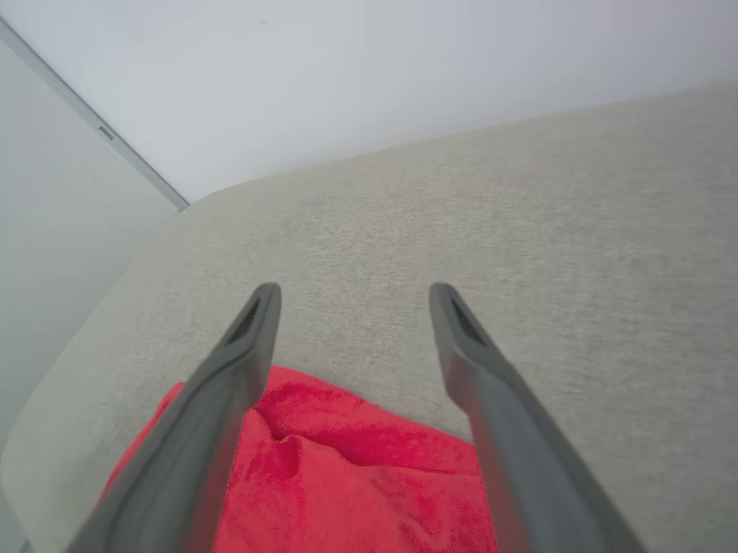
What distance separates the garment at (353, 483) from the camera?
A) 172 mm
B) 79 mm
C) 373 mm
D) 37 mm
A
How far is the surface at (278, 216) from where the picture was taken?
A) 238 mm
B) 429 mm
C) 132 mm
B
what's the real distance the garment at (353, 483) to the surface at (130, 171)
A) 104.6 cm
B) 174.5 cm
A
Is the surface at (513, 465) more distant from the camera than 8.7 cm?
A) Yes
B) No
B
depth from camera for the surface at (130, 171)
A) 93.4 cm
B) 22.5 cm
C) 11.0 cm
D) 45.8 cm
A
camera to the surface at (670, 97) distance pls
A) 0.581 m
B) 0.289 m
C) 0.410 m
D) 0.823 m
B
